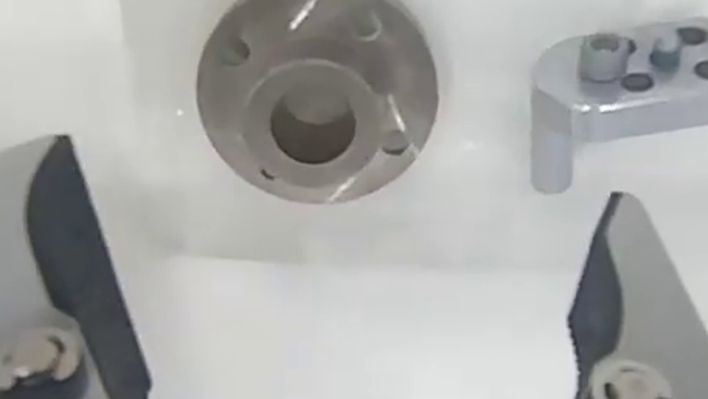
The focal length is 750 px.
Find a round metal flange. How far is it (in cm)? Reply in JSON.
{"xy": [315, 79], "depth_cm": 16.3}
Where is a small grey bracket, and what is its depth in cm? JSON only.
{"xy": [666, 75], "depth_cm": 15.1}
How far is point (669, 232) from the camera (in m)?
0.191
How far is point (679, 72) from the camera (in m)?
0.150
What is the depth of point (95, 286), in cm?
11.0
